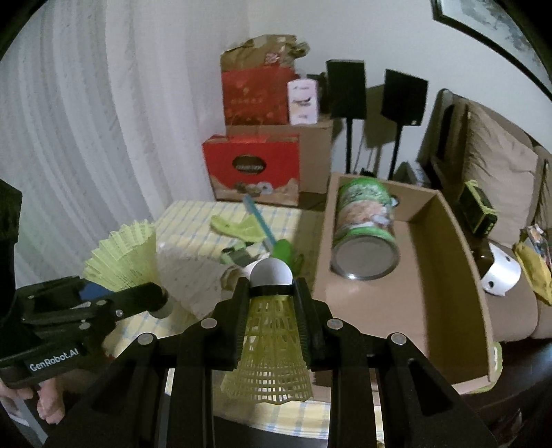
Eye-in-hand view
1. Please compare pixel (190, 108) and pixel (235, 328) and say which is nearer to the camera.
pixel (235, 328)
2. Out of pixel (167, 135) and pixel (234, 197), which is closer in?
pixel (167, 135)
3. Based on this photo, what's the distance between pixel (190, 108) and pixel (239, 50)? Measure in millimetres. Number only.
311
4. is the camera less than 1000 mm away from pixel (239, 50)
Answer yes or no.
yes
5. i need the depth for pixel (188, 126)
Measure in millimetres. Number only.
499
